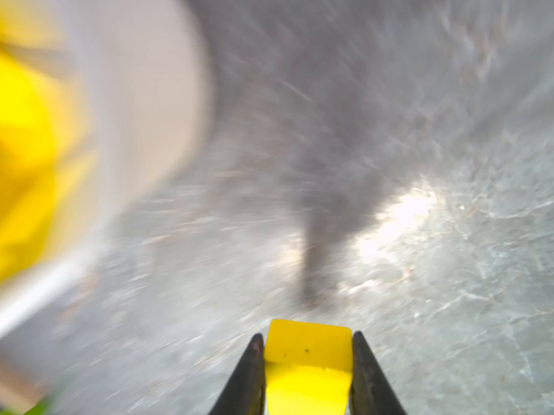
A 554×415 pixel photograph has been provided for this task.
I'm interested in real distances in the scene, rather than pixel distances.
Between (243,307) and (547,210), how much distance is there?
0.153m

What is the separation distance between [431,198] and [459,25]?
0.057 metres

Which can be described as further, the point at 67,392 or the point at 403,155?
the point at 67,392

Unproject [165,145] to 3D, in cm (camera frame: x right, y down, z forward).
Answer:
(-4.8, -2.6, 11.7)

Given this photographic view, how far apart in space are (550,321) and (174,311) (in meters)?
0.207

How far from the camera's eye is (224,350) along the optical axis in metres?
0.177

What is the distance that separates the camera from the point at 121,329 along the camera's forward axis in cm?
19.3

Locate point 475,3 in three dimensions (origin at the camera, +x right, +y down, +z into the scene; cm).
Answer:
(6.3, -6.0, 7.3)

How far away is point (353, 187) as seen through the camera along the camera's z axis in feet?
0.352

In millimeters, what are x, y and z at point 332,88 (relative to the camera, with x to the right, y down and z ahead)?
(22, -42, 94)

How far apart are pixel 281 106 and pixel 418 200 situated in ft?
0.224

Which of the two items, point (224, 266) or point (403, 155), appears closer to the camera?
point (403, 155)

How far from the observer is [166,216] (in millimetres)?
139

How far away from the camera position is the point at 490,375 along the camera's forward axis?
5.20 inches

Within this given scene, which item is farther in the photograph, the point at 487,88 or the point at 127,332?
the point at 127,332

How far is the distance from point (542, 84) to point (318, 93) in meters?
0.076

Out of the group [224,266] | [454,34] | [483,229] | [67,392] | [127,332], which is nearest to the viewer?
[454,34]

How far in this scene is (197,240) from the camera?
0.140 metres

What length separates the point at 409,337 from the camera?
13.5 cm

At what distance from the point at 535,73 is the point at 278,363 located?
12.3 cm

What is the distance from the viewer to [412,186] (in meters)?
0.100

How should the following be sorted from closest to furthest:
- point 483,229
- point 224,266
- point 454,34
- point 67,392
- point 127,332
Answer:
point 454,34 < point 483,229 < point 224,266 < point 127,332 < point 67,392

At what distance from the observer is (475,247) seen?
0.342ft
